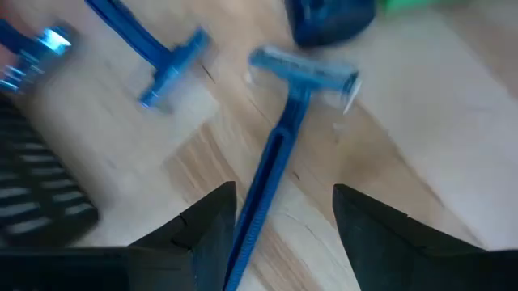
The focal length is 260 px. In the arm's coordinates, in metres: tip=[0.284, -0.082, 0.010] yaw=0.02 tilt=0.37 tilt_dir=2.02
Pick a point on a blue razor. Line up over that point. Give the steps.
Blue razor: at (171, 61)
Going straight down, the gripper lands at: (285, 192)
Gap right in the image ≈ -0.046 m
Gap up in the image ≈ 0.055 m
Image right, in the arm's axes = (cos(yaw), sin(yaw)) = (cos(0.02), sin(0.02)) = (1.000, 0.020)
Image up, in the arm's axes = (-sin(yaw), cos(yaw)) = (-0.020, 1.000)
Move = gap right × image right + gap up × image up = -0.046 × (1.000, 0.020) + 0.055 × (-0.020, 1.000) = (-0.047, 0.054) m
Goal = tip + move = (0.284, -0.082) + (-0.047, 0.054) = (0.237, -0.028) m
Distance to move = √((-0.047)² + 0.054²) = 0.072 m
Lined up before the move (within 0.02 m)? 0.072 ≥ 0.02, so no
